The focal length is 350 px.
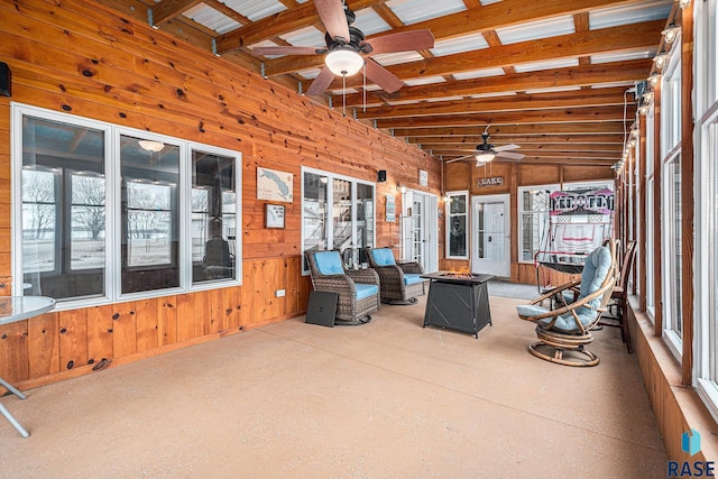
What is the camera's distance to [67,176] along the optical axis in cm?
302

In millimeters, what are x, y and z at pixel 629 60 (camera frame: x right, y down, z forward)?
(2944, -1951, 3826)

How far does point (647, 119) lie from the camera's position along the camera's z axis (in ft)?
12.4

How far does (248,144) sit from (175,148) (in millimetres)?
932

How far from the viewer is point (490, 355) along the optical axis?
3.54 metres

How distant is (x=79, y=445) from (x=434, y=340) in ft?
10.4

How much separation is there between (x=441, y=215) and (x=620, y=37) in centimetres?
641

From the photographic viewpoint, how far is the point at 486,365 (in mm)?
3277

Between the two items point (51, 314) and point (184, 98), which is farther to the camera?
point (184, 98)

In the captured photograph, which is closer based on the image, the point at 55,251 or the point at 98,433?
the point at 98,433

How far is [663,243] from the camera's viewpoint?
2932 mm

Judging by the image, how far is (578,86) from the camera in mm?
4336

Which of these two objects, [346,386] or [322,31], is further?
[322,31]

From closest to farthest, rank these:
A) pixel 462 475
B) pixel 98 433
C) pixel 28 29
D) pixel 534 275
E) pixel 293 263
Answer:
pixel 462 475 → pixel 98 433 → pixel 28 29 → pixel 293 263 → pixel 534 275

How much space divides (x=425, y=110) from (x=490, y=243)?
4.72 metres

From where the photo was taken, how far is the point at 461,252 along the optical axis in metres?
9.48

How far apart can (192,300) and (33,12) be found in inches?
111

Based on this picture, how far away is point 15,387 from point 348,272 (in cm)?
370

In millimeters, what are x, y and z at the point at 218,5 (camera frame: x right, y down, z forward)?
(-1347, -2242, 3367)

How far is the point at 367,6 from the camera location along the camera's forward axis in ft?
9.65

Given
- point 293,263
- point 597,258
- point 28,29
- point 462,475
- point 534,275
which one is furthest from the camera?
point 534,275

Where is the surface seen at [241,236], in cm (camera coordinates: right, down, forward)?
(-147, -4, 442)

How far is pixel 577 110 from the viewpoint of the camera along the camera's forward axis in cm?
514
